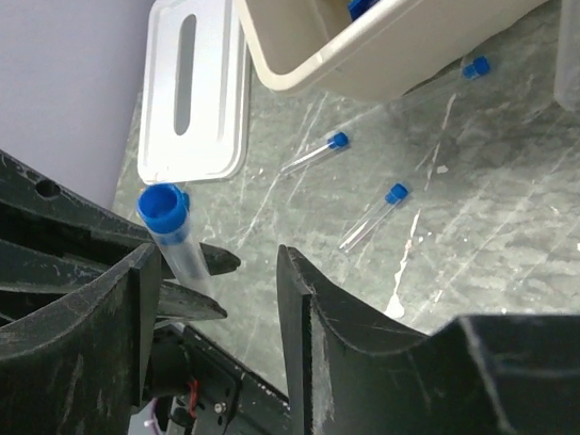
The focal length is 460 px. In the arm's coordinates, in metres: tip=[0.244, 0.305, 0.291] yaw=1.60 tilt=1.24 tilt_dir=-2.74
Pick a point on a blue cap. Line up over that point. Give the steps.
Blue cap: pixel (163, 202)
Where the gripper would land: (218, 255)
Error right in the image ≈ 0.005 m, after correcting for the viewing angle (in raw pixels, the point is left of the landing spot)
Error up in the image ≈ 0.013 m
Image right, in the arm's axes = (cos(yaw), sin(yaw)) = (cos(1.60), sin(1.60)) = (-0.029, 1.000)
Image up, in the arm's axes = (-sin(yaw), cos(yaw)) = (-1.000, -0.029)
Move = error right × image right + error up × image up = 0.005 × (-0.029, 1.000) + 0.013 × (-1.000, -0.029) = (-0.013, 0.005) m
Goal = tip + move = (0.244, 0.305) + (-0.013, 0.005) = (0.231, 0.310) m
Distance to move = √((-0.013)² + 0.005²) = 0.014 m
Already lined up (within 0.02 m)? 0.014 < 0.02, so yes
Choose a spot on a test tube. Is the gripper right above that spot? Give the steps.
Test tube: pixel (368, 223)
Where the gripper would land: (218, 255)
Error right in the image ≈ -0.108 m, after correcting for the viewing angle (in raw pixels, the point is right of the landing spot)
Error up in the image ≈ 0.052 m
Image right, in the arm's axes = (cos(yaw), sin(yaw)) = (cos(1.60), sin(1.60)) = (-0.029, 1.000)
Image up, in the arm's axes = (-sin(yaw), cos(yaw)) = (-1.000, -0.029)
Move = error right × image right + error up × image up = -0.108 × (-0.029, 1.000) + 0.052 × (-1.000, -0.029) = (-0.049, -0.110) m
Goal = tip + move = (0.244, 0.305) + (-0.049, -0.110) = (0.195, 0.195) m
Distance to move = √((-0.049)² + (-0.110)²) = 0.120 m
Lined up (within 0.02 m)? 0.120 ≥ 0.02, so no
